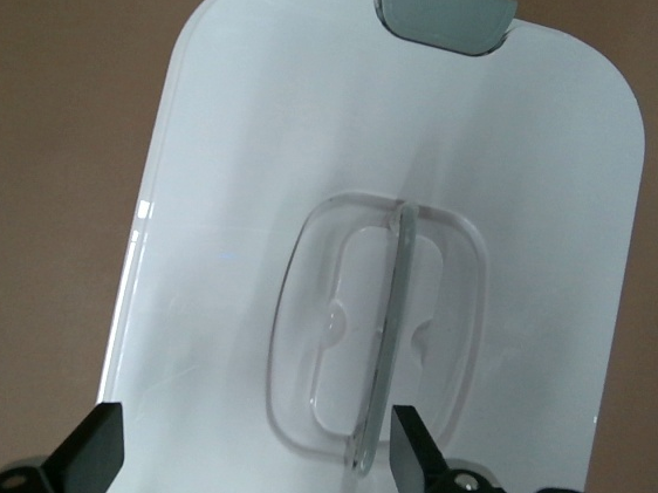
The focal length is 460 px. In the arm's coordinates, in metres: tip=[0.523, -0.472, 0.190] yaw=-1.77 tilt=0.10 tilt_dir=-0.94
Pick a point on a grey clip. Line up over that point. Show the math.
Grey clip: at (446, 11)
Spot straight below the gripper: (258, 376)
Gap right in the image ≈ 0.097 m
Gap up in the image ≈ 0.175 m
Image right, in the arm's axes = (cos(yaw), sin(yaw)) = (cos(-1.77), sin(-1.77)) = (-0.198, -0.980)
Image up, in the arm's axes = (-sin(yaw), cos(yaw)) = (0.980, -0.198)
Move = gap right * image right + gap up * image up = 0.097 * (-0.198, -0.980) + 0.175 * (0.980, -0.198) = (0.152, -0.130) m
Target = tip + move = (0.523, -0.472) + (0.152, -0.130) = (0.675, -0.602) m
Length of the move = sqrt(0.152^2 + (-0.130)^2) = 0.200 m
Lined up before the move (within 0.02 m)? 0.200 >= 0.02, so no
